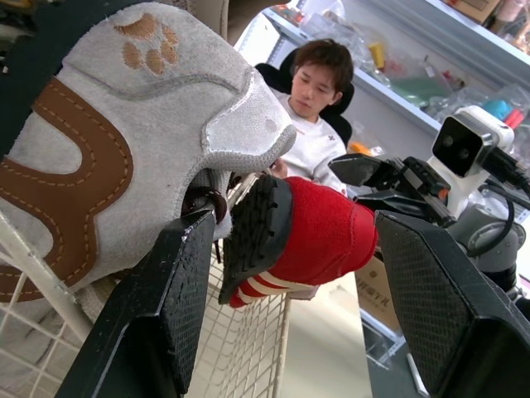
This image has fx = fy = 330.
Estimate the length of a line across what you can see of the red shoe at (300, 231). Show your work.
Real span ≈ 5.9 cm
Edge pixels: (296, 291), (305, 180)
Span in the image = sqrt((305 - 296)^2 + (291 - 180)^2) = 111 px
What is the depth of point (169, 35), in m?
0.094
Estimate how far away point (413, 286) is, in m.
0.078
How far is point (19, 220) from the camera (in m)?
0.088
